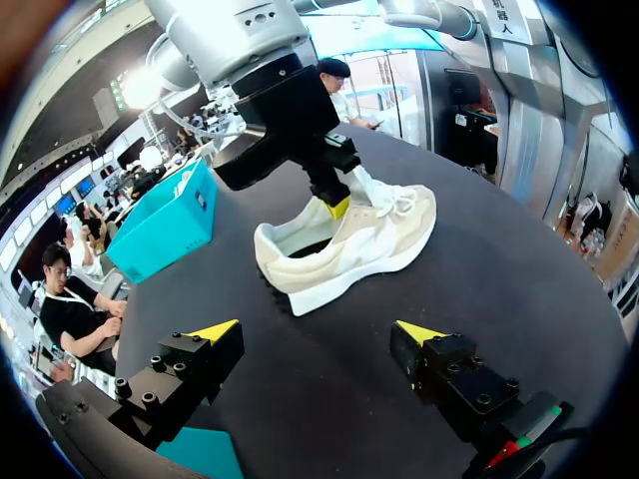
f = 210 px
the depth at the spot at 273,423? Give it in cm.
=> 17.3 centimeters
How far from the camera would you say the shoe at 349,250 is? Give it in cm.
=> 23.1 centimeters
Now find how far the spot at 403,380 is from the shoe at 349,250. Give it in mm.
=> 160 millimeters
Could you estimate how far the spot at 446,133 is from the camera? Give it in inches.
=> 60.8 inches
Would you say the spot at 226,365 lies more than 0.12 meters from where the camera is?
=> No
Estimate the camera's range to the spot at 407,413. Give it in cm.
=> 15.1 centimeters
